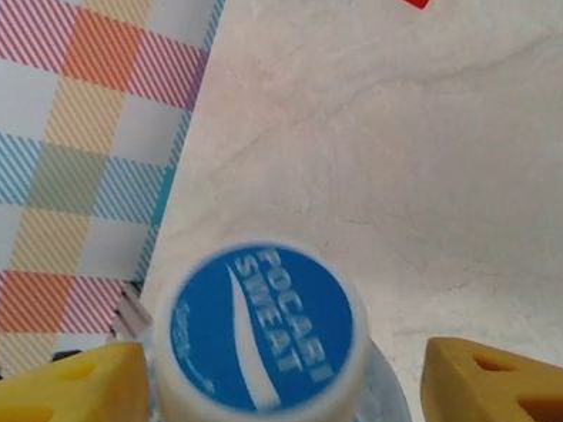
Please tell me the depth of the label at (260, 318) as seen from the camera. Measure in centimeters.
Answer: 8.2 cm
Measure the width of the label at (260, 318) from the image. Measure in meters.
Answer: 0.026 m
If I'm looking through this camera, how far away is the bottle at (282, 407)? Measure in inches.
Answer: 2.9 in
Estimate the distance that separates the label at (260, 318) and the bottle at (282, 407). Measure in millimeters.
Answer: 13 mm
